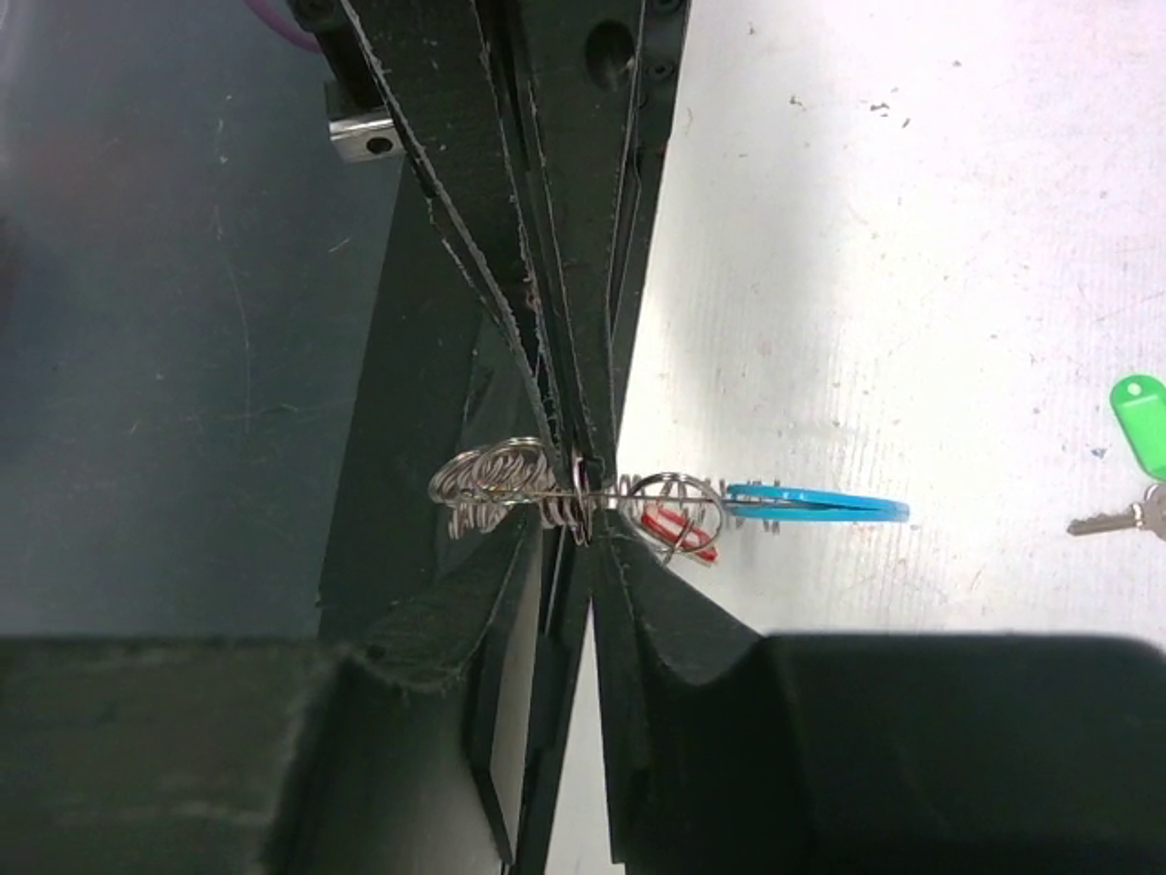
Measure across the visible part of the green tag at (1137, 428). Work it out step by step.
Actual size ≈ 3.8 cm
Endpoints: (1137, 376), (1137, 460)
Size in pixels = 460 - 376 = 84 px
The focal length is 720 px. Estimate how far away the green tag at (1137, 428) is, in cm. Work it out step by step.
Depth = focal length × actual size / size in pixels = 720 × 3.8 / 84 = 32.6 cm
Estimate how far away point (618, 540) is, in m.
0.12
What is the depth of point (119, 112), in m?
0.50
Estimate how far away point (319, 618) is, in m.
0.40
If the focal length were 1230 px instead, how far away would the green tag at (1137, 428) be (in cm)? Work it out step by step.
Depth = focal length × actual size / size in pixels = 1230 × 3.8 / 84 = 55.6 cm
